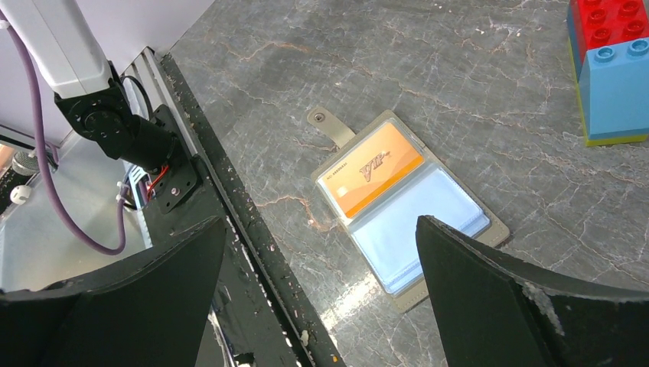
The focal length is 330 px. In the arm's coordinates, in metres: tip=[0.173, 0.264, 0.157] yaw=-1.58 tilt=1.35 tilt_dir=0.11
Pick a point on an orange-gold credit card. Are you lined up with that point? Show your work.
Orange-gold credit card: at (379, 162)
Going straight down, the gripper lands at: (402, 271)
Error right in the image ≈ -0.010 m
Error up in the image ≈ 0.099 m
Image right, in the arm's axes = (cos(yaw), sin(yaw)) = (cos(-1.58), sin(-1.58)) = (-0.009, -1.000)
Image up, in the arm's axes = (-sin(yaw), cos(yaw)) = (1.000, -0.009)
Move = error right * image right + error up * image up = -0.010 * (-0.009, -1.000) + 0.099 * (1.000, -0.009) = (0.099, 0.009) m
New position = tip + move = (0.173, 0.264) + (0.099, 0.009) = (0.272, 0.273) m
Length of the move = sqrt(0.099^2 + 0.009^2) = 0.099 m
Lined up (within 0.02 m)? 0.099 >= 0.02, so no
